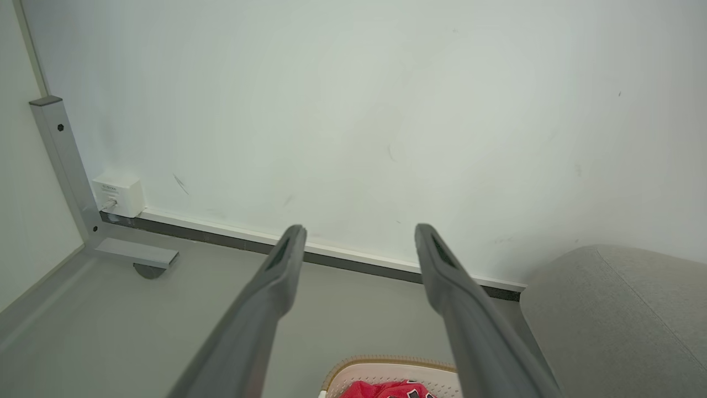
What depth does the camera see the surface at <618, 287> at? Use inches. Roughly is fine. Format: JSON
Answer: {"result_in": 18}
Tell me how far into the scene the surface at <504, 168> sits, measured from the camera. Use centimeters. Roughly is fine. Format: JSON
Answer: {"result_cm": 60}
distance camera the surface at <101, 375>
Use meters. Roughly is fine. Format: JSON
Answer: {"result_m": 0.45}
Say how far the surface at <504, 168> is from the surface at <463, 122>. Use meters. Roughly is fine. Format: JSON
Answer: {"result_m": 0.15}
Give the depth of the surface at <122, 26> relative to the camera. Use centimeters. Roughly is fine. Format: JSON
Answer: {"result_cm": 48}
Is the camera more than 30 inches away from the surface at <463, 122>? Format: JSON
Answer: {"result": false}
